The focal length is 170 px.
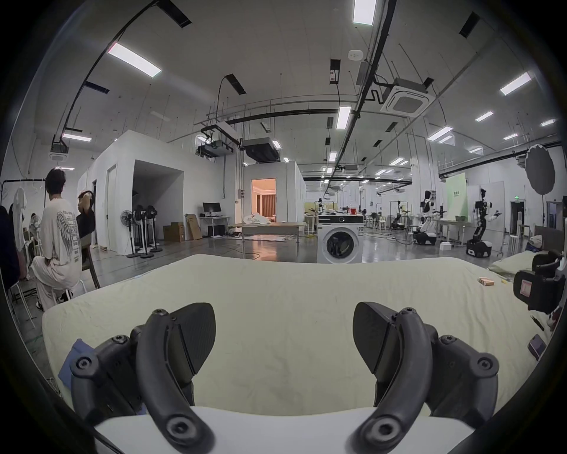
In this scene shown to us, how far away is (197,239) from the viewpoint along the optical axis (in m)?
5.184

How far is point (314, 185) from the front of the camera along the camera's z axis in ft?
26.209

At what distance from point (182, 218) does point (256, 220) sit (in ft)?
12.697

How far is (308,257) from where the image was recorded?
320.6 centimetres

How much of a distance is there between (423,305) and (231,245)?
177.93 inches

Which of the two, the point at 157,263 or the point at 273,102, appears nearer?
the point at 157,263

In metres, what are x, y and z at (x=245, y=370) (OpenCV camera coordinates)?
(-0.076, 0.286, 0.250)

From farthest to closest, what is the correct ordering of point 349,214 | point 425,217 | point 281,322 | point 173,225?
point 173,225 > point 425,217 > point 349,214 > point 281,322

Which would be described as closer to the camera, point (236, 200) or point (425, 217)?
point (425, 217)

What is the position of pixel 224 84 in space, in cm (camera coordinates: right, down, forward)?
(-197.4, -475.6, 403.1)

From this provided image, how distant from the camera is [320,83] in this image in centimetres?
408.9

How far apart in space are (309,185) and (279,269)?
7.649 m

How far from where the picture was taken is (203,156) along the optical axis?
5.977 metres

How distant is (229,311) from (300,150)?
912.2 centimetres

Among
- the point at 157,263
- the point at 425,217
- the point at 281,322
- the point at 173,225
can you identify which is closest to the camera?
the point at 281,322

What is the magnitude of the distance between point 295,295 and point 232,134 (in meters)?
5.296

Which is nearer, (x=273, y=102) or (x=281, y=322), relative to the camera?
(x=281, y=322)

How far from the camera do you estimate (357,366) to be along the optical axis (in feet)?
0.795

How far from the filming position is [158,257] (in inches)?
113.73

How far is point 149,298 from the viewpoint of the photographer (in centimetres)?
44.9

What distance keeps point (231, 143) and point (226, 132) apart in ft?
6.865

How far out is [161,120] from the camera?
16.958 feet

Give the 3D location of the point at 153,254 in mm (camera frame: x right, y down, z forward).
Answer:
(-2917, 601, 2967)
